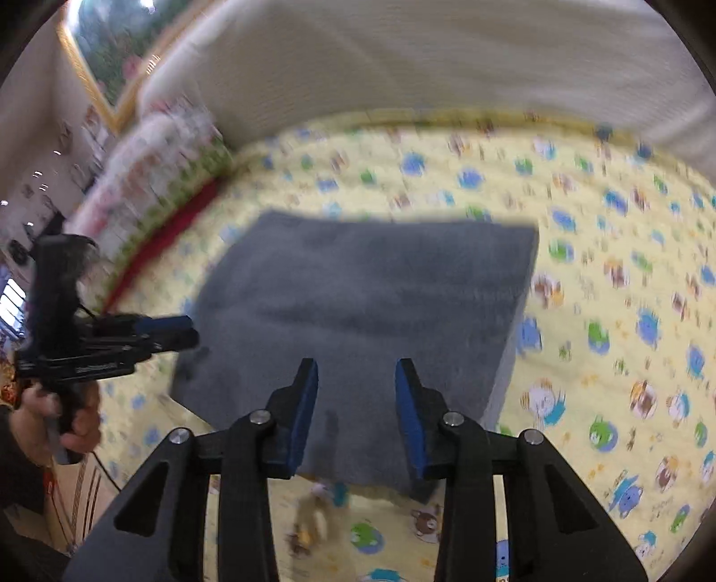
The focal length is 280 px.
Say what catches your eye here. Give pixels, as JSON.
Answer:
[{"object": "quilt", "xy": [627, 358]}, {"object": "white padded headboard", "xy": [448, 58]}]

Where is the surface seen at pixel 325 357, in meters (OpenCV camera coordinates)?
(-0.023, 0.044, 0.191)

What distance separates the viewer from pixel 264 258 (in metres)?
0.267

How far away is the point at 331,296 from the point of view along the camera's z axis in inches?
8.42

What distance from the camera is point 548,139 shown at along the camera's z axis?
0.262m

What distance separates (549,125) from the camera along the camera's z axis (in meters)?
0.256

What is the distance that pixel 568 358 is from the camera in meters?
0.161

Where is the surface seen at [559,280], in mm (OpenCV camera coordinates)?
(183, -14, 198)

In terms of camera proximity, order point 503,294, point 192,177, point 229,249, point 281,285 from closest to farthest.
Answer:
1. point 503,294
2. point 281,285
3. point 229,249
4. point 192,177

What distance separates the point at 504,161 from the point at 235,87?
1.542 feet

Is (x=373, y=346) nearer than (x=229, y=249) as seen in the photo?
Yes

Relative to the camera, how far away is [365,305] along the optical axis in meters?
0.198

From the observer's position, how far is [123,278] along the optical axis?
431mm

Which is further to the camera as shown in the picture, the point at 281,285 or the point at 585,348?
the point at 281,285

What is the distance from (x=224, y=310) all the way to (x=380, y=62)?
0.380m

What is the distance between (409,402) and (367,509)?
0.134 metres

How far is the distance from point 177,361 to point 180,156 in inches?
15.73

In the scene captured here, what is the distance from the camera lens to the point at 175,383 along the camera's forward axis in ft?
0.737
